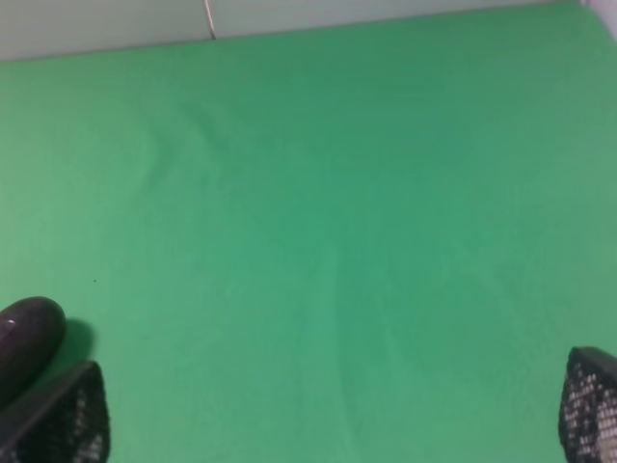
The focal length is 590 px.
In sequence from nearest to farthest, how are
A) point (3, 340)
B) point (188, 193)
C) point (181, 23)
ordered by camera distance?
point (3, 340)
point (188, 193)
point (181, 23)

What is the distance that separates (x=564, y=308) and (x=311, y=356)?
18.3cm

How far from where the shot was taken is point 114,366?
1.340ft

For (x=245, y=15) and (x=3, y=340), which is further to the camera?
(x=245, y=15)

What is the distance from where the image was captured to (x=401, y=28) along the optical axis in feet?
2.16

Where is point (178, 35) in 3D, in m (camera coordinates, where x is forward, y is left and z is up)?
(0.658, 0.146, 0.219)

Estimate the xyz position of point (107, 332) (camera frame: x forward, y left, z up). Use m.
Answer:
(0.425, 0.146, -0.072)

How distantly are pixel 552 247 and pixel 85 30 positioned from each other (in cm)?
52.0

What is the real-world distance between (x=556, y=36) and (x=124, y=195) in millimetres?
476

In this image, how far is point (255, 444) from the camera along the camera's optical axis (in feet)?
1.21

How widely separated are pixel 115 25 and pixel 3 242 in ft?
0.93

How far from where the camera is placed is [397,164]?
0.52 m

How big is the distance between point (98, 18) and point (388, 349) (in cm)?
47.4

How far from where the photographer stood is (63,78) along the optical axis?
2.057 feet

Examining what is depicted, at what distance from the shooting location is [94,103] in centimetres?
59.7

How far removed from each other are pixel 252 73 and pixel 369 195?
21.3 centimetres

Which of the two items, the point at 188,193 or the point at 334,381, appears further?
the point at 188,193

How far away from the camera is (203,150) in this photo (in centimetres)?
54.4

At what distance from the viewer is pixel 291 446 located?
367 millimetres

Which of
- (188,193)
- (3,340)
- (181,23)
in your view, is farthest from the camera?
(181,23)

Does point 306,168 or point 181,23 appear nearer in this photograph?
point 306,168

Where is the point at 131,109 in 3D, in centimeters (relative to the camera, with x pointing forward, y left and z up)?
(58.9, 17.8, 12.2)

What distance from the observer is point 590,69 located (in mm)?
594
